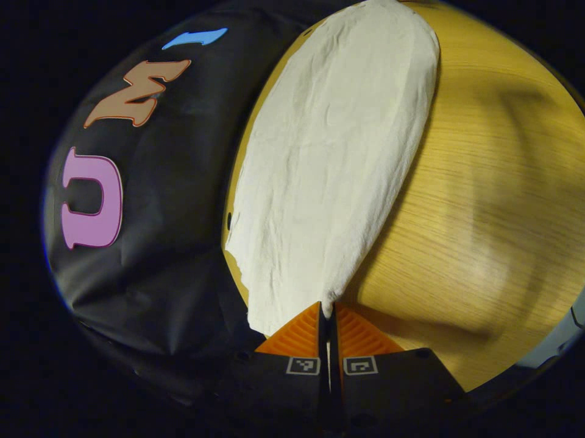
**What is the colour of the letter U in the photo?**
Pinkish purple

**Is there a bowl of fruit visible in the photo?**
No, there is not.

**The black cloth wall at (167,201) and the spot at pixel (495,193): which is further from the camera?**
The black cloth wall at (167,201).

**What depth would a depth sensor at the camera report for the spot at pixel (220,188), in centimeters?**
58.7 cm.

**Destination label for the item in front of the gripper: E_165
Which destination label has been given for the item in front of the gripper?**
The destination label given is E_165.

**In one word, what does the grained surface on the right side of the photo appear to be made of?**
Wood

